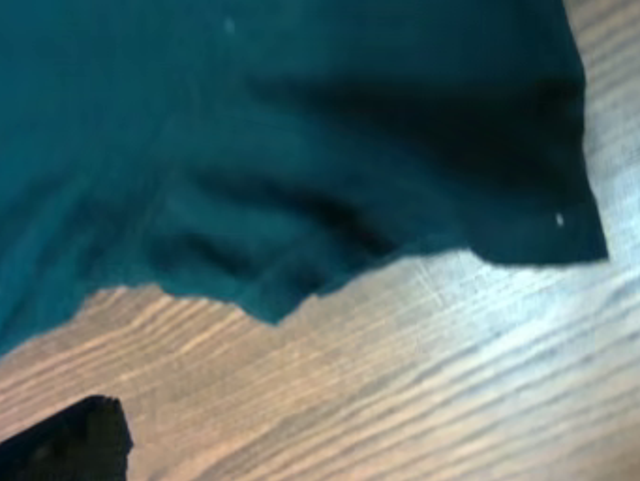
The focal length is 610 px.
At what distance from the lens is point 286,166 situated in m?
0.197

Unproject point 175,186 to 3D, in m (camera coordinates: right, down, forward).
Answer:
(-0.047, -0.018, 0.212)

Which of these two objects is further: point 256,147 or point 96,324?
point 96,324

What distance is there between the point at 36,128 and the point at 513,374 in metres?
0.186

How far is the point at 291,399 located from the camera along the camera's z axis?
0.257 m

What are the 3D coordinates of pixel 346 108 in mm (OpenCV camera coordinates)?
(8, -39, 181)

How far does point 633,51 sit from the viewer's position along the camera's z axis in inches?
5.91

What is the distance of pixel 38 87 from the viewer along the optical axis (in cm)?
20.3

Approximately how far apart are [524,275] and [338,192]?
6.8 cm

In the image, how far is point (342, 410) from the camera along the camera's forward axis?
254 millimetres

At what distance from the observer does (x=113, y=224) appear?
227 mm

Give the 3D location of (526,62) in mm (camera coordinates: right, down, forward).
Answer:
(57, -49, 159)

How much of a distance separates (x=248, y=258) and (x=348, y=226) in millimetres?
40

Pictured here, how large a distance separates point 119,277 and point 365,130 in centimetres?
11.5

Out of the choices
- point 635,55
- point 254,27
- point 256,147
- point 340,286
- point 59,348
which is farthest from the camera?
point 59,348

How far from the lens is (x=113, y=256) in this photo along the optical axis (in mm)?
236

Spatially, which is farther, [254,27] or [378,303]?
[378,303]

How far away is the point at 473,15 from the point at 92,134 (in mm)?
128

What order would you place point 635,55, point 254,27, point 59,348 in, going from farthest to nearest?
1. point 59,348
2. point 254,27
3. point 635,55

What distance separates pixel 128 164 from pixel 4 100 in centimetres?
4.3

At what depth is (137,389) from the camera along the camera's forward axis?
0.275 m

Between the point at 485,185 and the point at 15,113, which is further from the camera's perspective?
the point at 15,113

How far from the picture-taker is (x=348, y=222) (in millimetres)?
203
